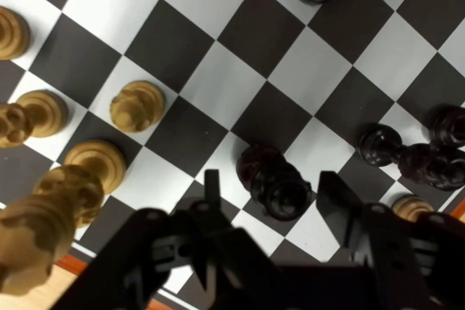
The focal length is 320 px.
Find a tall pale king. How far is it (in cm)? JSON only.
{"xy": [24, 233], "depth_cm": 9.9}
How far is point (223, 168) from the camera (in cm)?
21.1
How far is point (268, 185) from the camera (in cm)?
15.2
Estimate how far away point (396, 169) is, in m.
0.222
